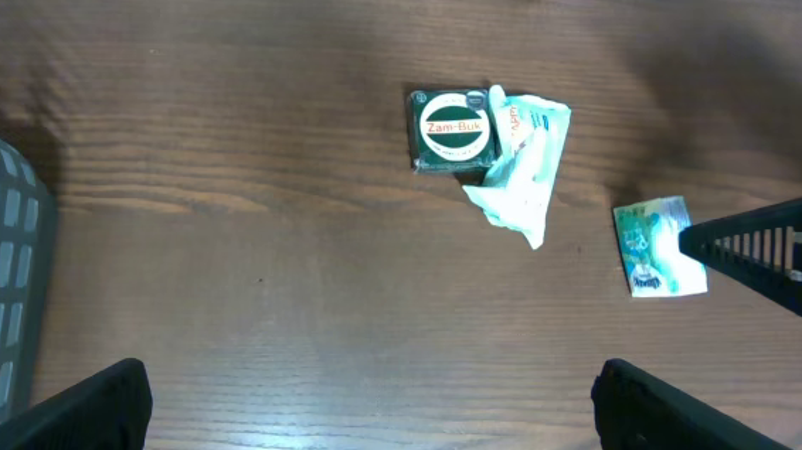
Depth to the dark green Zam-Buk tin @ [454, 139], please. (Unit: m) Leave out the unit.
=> 0.361
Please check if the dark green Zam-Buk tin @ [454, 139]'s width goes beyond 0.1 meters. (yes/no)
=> No.
